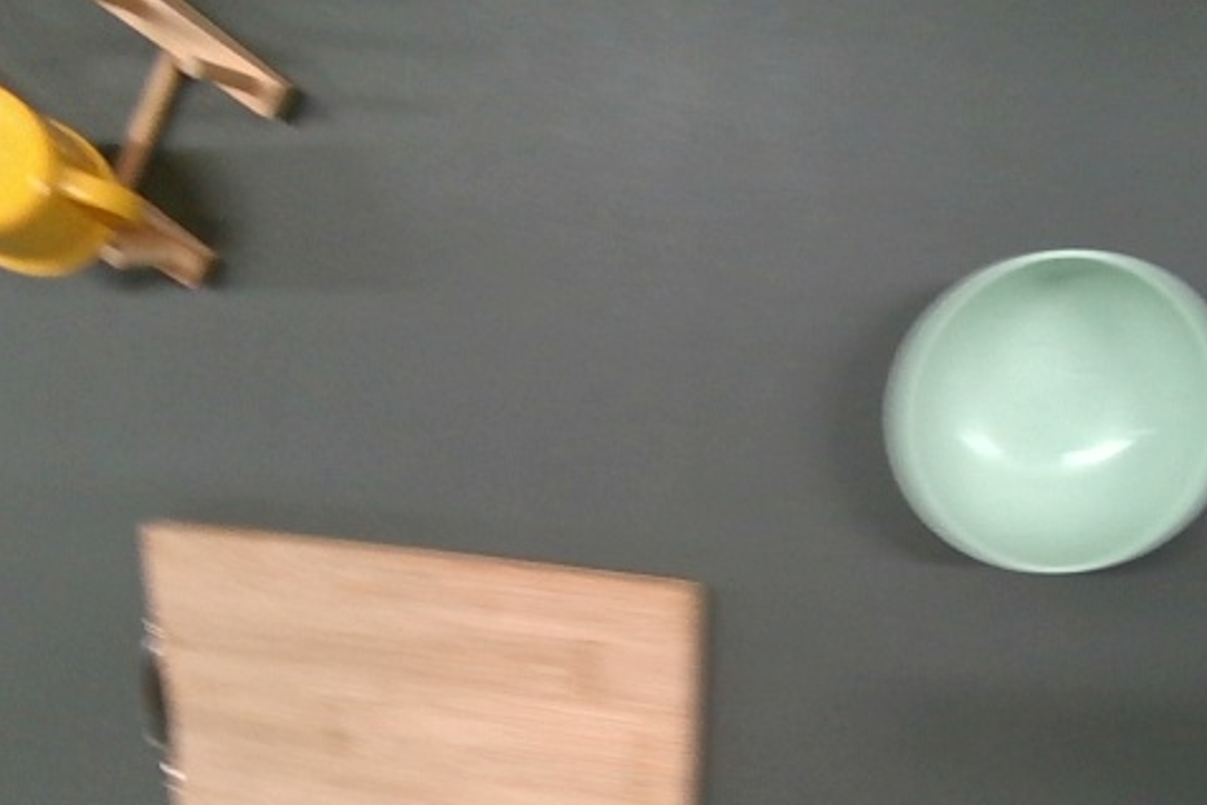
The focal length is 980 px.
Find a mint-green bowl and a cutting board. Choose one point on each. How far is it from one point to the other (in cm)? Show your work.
Mint-green bowl: pixel (1064, 411), depth ≈ 44.6 cm
Cutting board: pixel (423, 732), depth ≈ 56.0 cm
Offset across the image ≈ 36.8 cm
Depth offset = 56.0 − 44.6 = 11.4 cm
Total distance = √(offset across the image² + depth offset²) = √(36.8² + 11.4²) = 38.5 cm
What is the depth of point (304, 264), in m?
0.52
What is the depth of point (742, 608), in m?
0.51
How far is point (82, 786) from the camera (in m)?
0.65
